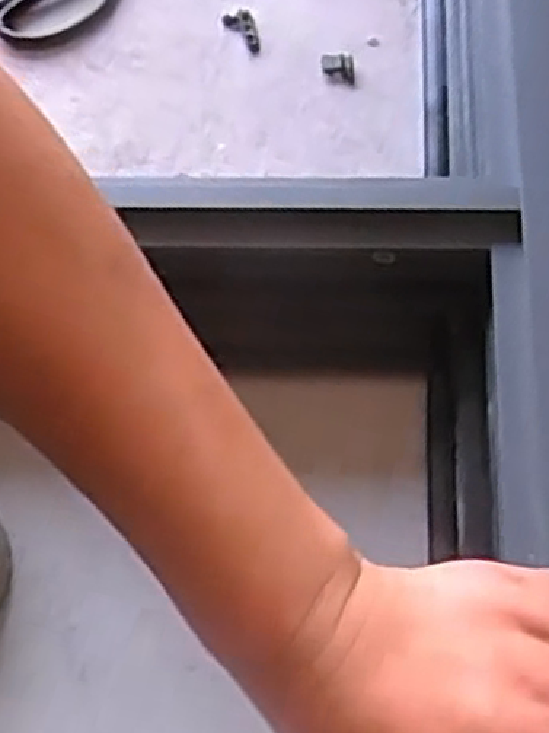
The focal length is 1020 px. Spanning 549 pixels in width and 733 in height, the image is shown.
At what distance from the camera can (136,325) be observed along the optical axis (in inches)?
11.34

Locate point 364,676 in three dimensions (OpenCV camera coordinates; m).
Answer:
(0.026, 0.088, 0.288)

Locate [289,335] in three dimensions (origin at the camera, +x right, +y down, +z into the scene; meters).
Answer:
(0.007, -0.014, 0.452)

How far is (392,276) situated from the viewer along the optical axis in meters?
0.429

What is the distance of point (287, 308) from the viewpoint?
1.463 feet

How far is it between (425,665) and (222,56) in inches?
15.15

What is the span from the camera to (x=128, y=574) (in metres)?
0.426

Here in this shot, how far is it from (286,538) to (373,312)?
0.167m

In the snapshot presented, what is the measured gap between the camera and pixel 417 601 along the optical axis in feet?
0.998

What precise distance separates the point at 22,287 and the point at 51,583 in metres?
0.194

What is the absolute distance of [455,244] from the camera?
0.406 m

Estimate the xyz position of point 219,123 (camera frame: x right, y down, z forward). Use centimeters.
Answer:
(-2.9, -12.9, 54.0)

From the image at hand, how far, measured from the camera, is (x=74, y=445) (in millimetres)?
292

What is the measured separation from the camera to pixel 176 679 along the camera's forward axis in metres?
0.406

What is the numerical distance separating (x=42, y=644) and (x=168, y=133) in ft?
0.879

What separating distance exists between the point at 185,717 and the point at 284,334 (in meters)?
0.164

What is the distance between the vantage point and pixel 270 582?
0.291m
